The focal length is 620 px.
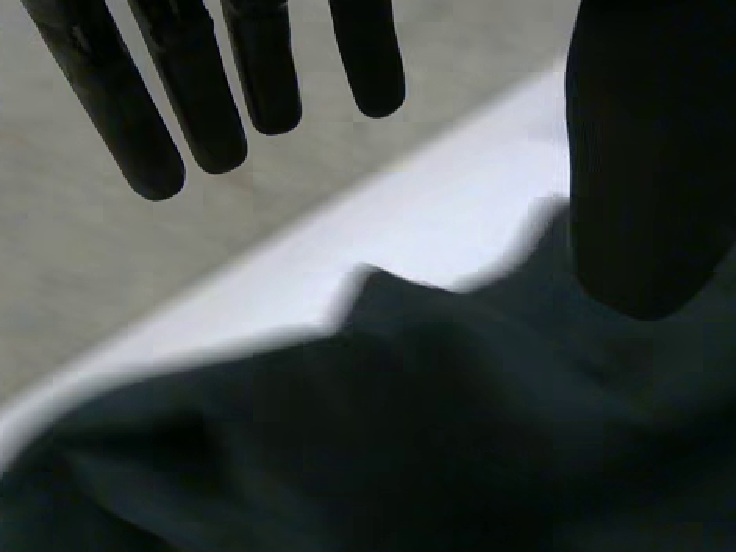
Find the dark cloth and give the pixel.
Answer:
(478, 466)

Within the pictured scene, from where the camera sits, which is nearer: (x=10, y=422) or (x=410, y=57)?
(x=10, y=422)

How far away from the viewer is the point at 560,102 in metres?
0.756

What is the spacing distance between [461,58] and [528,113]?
15.4 centimetres

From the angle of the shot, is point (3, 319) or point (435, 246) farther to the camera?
point (3, 319)

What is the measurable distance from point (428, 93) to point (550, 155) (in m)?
0.296

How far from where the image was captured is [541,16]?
0.918m

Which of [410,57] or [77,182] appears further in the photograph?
[410,57]

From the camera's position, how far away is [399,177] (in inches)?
30.76

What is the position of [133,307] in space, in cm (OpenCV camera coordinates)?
(-27.7, 3.7, 72.0)

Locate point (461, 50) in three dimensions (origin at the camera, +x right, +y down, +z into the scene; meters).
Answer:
(0.134, -0.321, 0.864)

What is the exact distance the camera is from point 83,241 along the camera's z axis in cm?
68.0

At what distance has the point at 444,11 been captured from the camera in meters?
0.839

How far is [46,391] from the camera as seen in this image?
2.180 feet

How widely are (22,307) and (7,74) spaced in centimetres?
24.8

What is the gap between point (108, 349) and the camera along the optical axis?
694 millimetres

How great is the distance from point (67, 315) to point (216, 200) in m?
0.213

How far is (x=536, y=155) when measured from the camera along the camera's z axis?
62.6 centimetres
